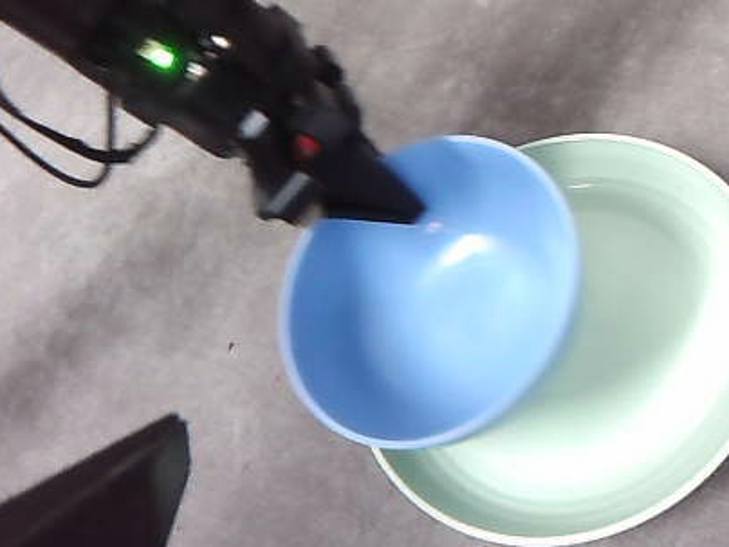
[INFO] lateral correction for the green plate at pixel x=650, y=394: 7 cm to the right.
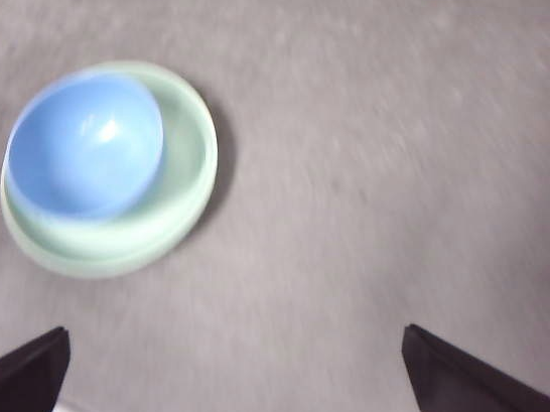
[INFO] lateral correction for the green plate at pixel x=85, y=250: 13 cm to the left.
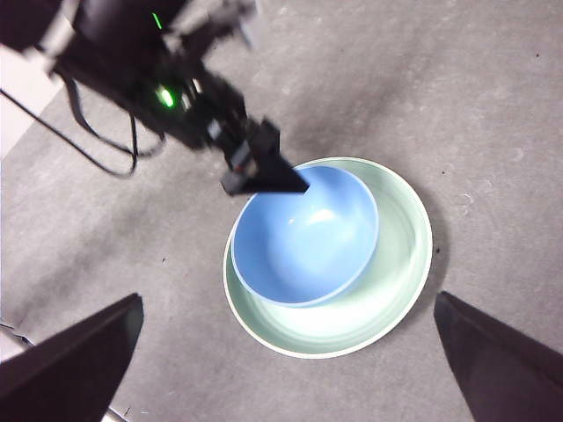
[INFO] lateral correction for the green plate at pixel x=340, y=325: 4 cm to the right.
